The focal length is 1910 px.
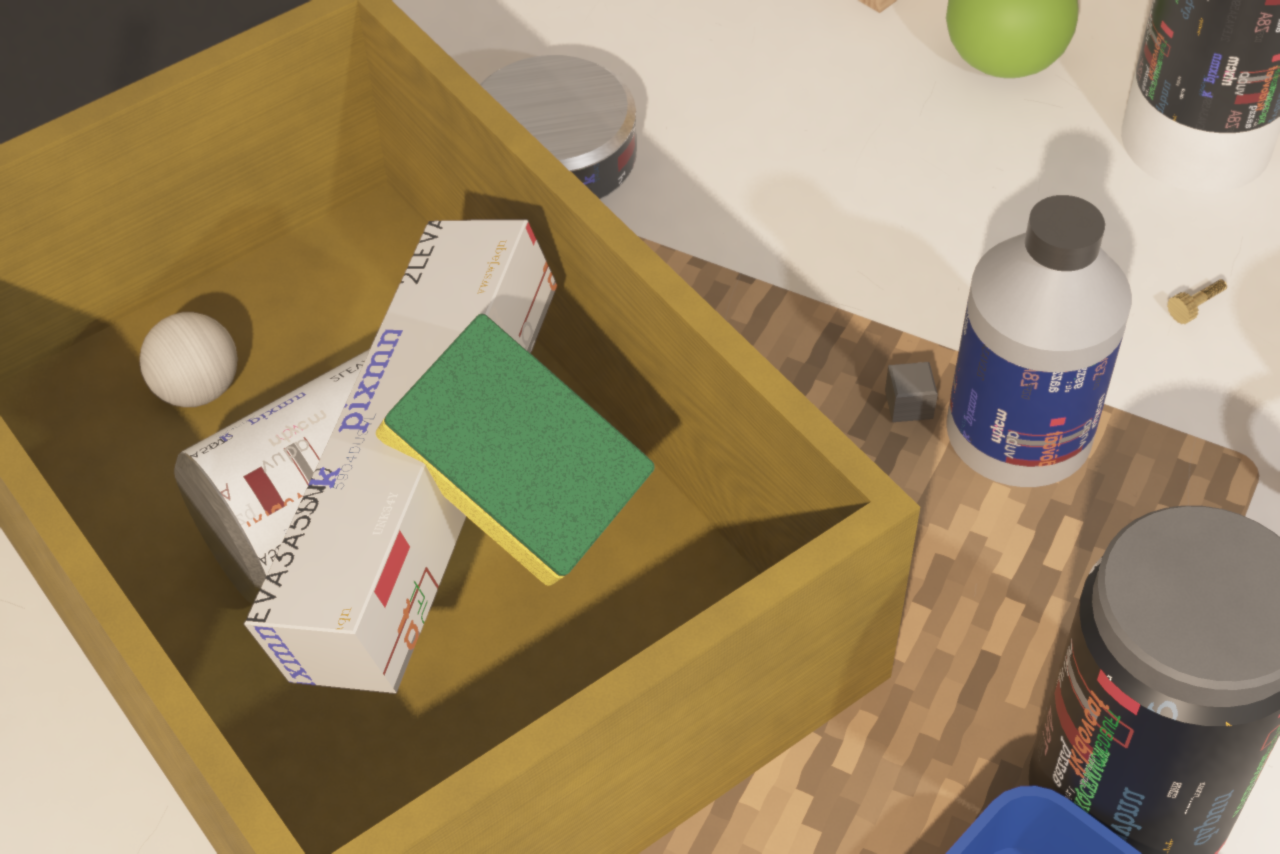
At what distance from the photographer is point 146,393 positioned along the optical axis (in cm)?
88.2

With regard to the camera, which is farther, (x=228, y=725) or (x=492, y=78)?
(x=492, y=78)

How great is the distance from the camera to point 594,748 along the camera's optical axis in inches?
25.72

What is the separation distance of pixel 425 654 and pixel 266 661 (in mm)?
66

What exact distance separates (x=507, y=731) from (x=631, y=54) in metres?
0.415

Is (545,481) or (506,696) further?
(506,696)

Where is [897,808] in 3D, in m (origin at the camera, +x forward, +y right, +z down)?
(0.751, 0.101, 0.150)

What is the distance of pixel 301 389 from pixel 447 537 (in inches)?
4.59

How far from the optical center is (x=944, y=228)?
3.098 feet

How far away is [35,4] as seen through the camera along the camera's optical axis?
2086 mm

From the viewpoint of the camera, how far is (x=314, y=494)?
70.9cm

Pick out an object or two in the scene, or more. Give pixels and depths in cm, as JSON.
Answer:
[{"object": "sponge", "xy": [516, 449], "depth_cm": 70.5}, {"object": "jar", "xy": [1169, 681], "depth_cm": 62.2}]

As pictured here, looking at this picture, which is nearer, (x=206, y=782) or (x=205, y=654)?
(x=206, y=782)

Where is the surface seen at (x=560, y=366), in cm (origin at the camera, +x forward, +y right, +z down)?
(88.9, -3.7, -2.8)

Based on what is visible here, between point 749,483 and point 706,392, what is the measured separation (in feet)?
0.137

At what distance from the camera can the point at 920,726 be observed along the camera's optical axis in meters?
0.773

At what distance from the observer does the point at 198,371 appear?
2.782ft

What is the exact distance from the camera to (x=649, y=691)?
2.136 feet
